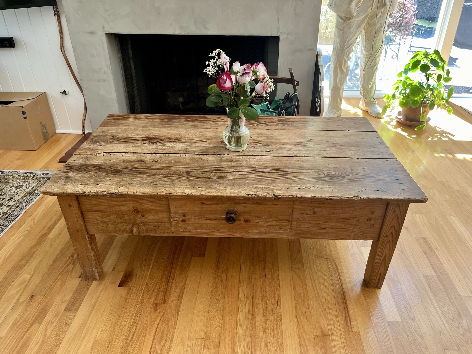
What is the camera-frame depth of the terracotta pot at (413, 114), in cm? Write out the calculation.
Edge pixels: (401, 113), (429, 111)
True span parallel to the image plane: about 25.4 cm
Apparent span = sqrt((429 - 401)^2 + (113 - 111)^2) = 28 px
Focal length: about 350 px
Depth = focal length * true span / apparent span = 350 * 25.4 / 28 = 317.5 cm
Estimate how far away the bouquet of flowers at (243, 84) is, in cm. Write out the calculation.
Edge pixels: (227, 56), (227, 117)
True span parallel to the image plane: about 24.9 cm
Apparent span = 117 - 56 = 61 px
Depth = focal length * true span / apparent span = 350 * 24.9 / 61 = 142.9 cm
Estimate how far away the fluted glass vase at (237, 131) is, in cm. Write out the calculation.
Edge pixels: (238, 116), (238, 151)
True span parallel to the image plane: about 15.7 cm
Apparent span = 151 - 116 = 35 px
Depth = focal length * true span / apparent span = 350 * 15.7 / 35 = 157.0 cm
